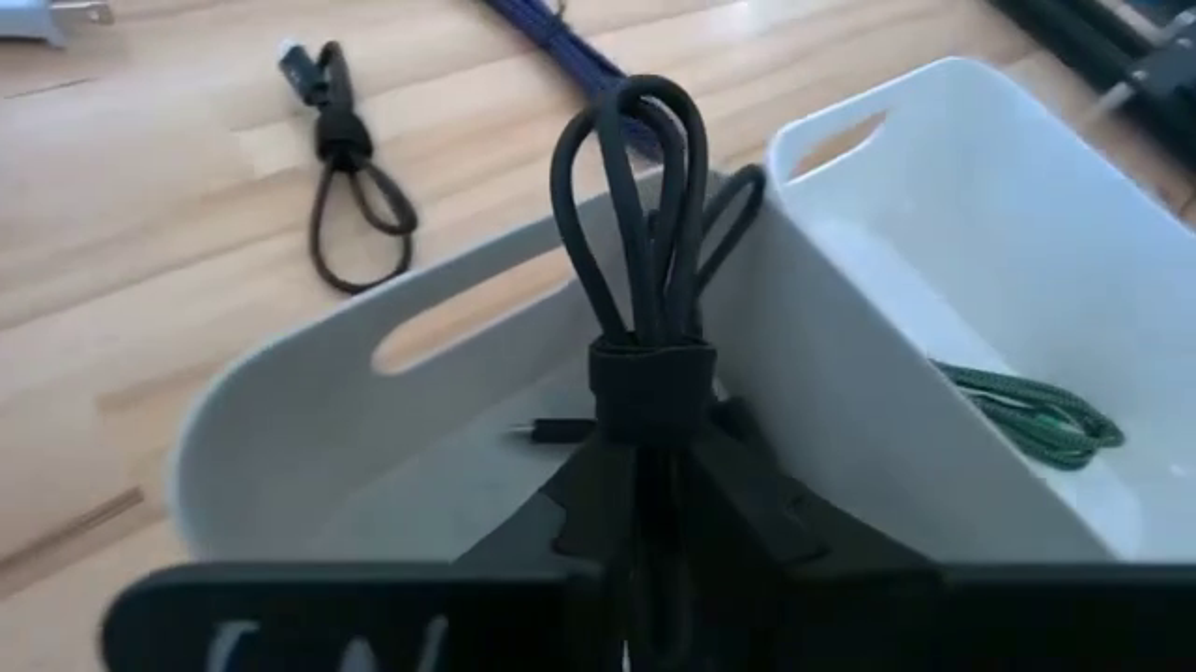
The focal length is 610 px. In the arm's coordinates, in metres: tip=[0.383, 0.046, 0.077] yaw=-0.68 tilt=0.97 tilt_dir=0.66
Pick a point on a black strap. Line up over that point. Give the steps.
Black strap: at (653, 374)
Where the gripper would land: (659, 446)
Offset right in the image ≈ -0.010 m
Offset up in the image ≈ 0.002 m
Image right, in the arm's axes = (cos(yaw), sin(yaw)) = (cos(-0.68), sin(-0.68)) = (0.778, -0.629)
Image up, in the arm's axes = (-sin(yaw), cos(yaw)) = (0.629, 0.778)
Move = offset right × image right + offset up × image up = -0.010 × (0.778, -0.629) + 0.002 × (0.629, 0.778) = (-0.007, 0.008) m
New position = tip + move = (0.383, 0.046) + (-0.007, 0.008) = (0.376, 0.054) m
Distance to move = √((-0.007)² + 0.008²) = 0.011 m
Lined up before moving (within 0.02 m)? 0.011 < 0.02, so yes
